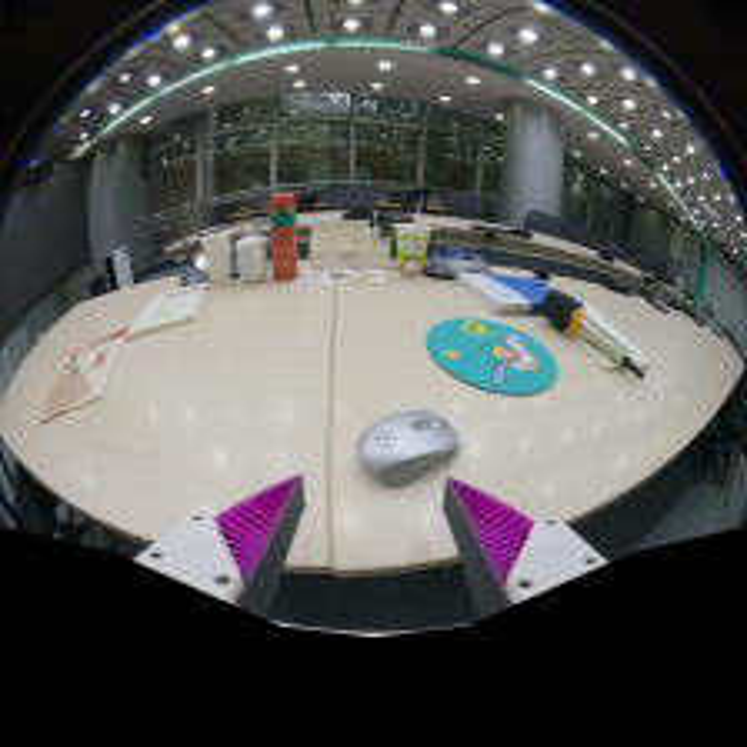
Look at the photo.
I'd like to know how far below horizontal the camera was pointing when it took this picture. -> 36°.
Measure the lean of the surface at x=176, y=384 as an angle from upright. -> 90°.
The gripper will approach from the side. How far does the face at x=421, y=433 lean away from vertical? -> 81°.
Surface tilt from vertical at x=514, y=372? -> 90°.
